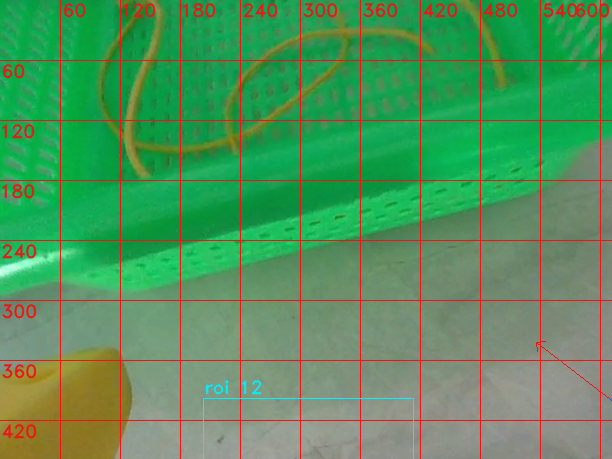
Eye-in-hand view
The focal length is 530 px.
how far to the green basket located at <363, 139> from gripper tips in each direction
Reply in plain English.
Move the gripper 0.5cm to the left, 3.6cm up and 2.0cm forward.

